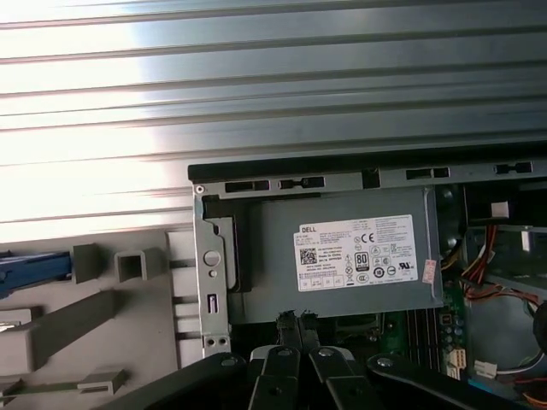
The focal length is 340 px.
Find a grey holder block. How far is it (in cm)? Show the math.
Position in the image: (147, 264)
Endpoints: (114, 268), (166, 262)
Apparent size = √((166 - 114)² + (268 - 262)²) = 52 px
Actual size ≈ 5.5 cm
Distance = focal length · actual size / apparent size = 340 · 5.5 / 52 = 36.0 cm
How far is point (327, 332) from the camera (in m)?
0.349
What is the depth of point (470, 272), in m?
0.322
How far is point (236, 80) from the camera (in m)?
0.376
